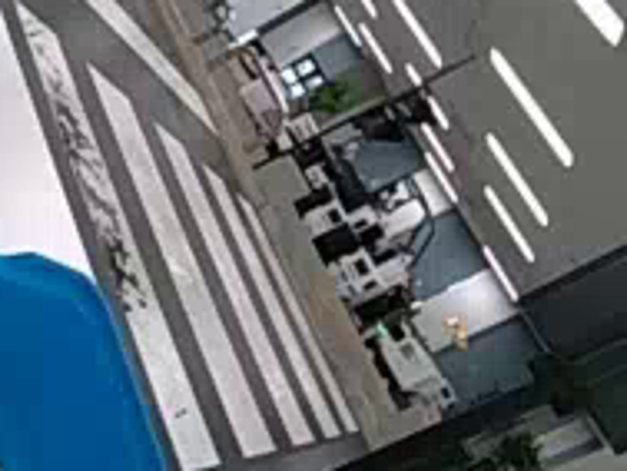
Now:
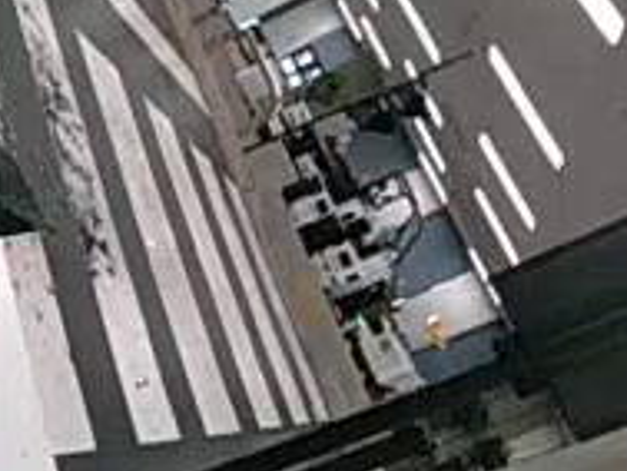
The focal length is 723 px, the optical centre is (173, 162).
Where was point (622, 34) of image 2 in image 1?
[622, 36]
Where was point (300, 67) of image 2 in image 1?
[301, 77]
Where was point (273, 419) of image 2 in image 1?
[306, 435]
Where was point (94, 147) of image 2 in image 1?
[115, 181]
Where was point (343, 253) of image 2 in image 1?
[359, 261]
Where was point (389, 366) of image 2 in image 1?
[413, 371]
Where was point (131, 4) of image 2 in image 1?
[133, 29]
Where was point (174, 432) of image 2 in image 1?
[214, 458]
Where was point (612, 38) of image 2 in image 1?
[612, 39]
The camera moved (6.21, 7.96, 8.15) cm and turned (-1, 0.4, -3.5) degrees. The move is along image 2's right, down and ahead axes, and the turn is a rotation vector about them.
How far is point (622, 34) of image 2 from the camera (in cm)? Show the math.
Match in image 1: (622, 36)
Lens distortion: small
Without the rotation = (622, 36) rotated by (1, -0.4, 3.5) degrees = (624, 51)
Disparity in y = 51 - 34 = 17 px
Pixels from centre = 51 - 162 = -111 px
Depth = (focal length * move down - pixels from centre * move ahead) / disparity = (723 * 7.96 - (-111) * 8.15) / 17 = (5755.08 - (-904.65)) / 17 = 6659.73 / 17 = 391.7 cm
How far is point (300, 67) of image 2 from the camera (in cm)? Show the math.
Match in image 1: (301, 77)
Lens distortion: small
Without the rotation = (301, 77) rotated by (1, -0.4, 3.5) degrees = (301, 72)
Disparity in y = 72 - 67 = 5 px, too small to triangulate
Estimated depth: about 788.7 cm
